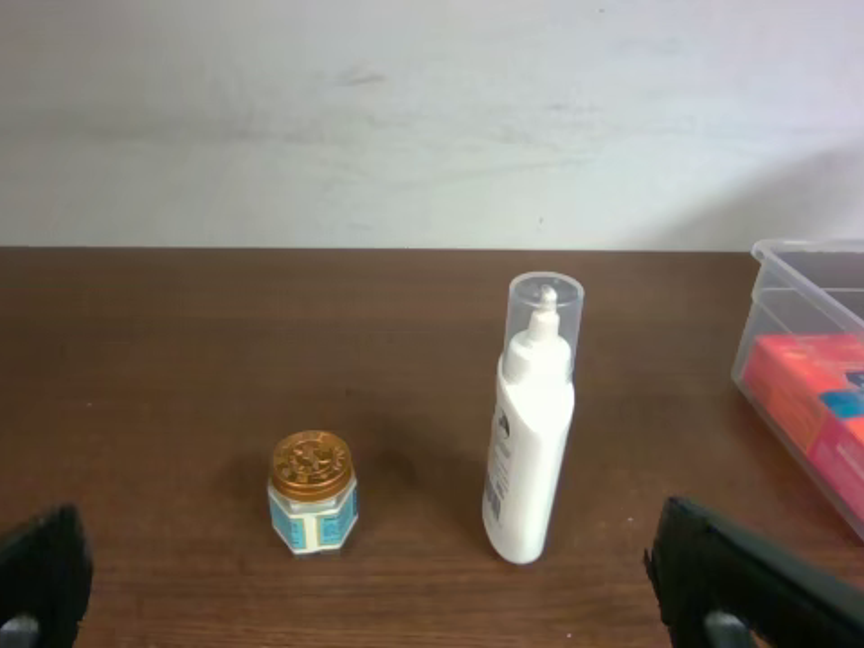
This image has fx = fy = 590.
The gripper's remaining advance to be level with the gold lid seen at (312,468) is 15 cm.
The distance between the lens and the container seen at (839,371) is 32 cm.
The horizontal offset in the image from the tool tip to the container seen at (839,371) is 26 cm to the right.
With the gripper as reference, the gold lid seen at (312,468) sits to the left.
